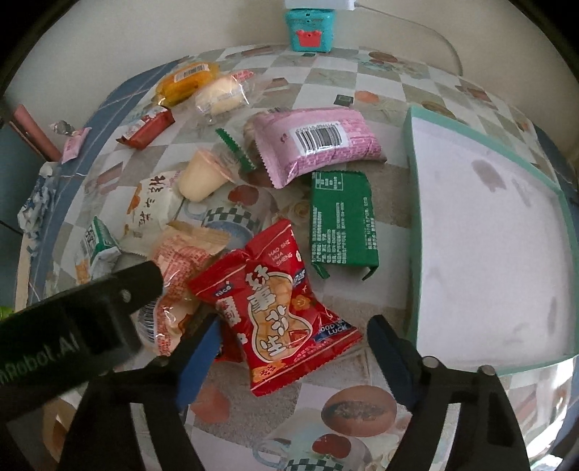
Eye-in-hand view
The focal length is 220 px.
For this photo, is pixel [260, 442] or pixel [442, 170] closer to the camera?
pixel [260, 442]
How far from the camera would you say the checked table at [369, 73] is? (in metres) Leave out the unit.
0.233
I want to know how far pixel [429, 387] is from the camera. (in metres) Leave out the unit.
0.054
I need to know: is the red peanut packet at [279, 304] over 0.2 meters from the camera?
nope
